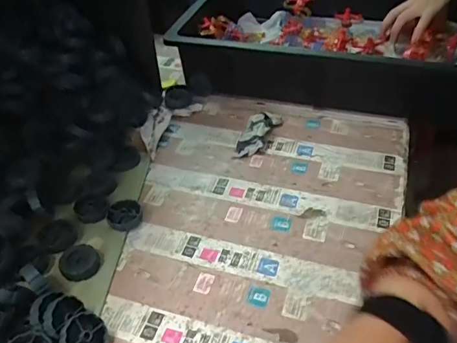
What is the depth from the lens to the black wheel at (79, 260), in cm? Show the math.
Edges: (58, 262), (101, 262)
Real span parallel to the image plane ≈ 4.3 cm
Span in pixels = 101 - 58 = 43 px
Focal length ≈ 440 px
Distance from the camera = focal length * real span / span in pixels = 440 * 4.3 / 43 = 44.0 cm
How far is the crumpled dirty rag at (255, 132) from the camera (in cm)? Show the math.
Edges: (271, 113), (234, 157)
Real span parallel to the image plane ≈ 7.4 cm
Span in pixels = sqrt((271 - 234)^2 + (157 - 113)^2) = 57 px
Distance from the camera = focal length * real span / span in pixels = 440 * 7.4 / 57 = 57.1 cm
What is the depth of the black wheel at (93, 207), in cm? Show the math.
Edges: (73, 208), (108, 208)
Real span parallel to the image plane ≈ 4.0 cm
Span in pixels = 108 - 73 = 35 px
Distance from the camera = focal length * real span / span in pixels = 440 * 4.0 / 35 = 50.3 cm
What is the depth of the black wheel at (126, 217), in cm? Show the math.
Edges: (106, 215), (142, 215)
Real span parallel to the image plane ≈ 4.0 cm
Span in pixels = 142 - 106 = 36 px
Distance from the camera = focal length * real span / span in pixels = 440 * 4.0 / 36 = 48.9 cm
